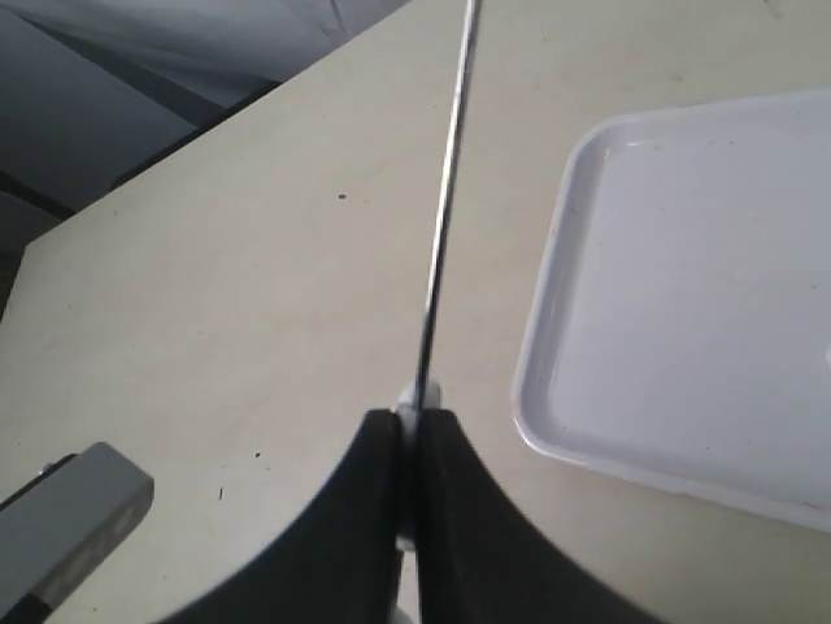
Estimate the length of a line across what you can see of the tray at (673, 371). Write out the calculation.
Real span ≈ 20.0 cm
Edges: (672, 109), (672, 490)
Span in the image = 490 - 109 = 381 px
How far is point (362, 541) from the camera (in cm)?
7.4
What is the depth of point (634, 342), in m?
0.322
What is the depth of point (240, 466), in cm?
48.0
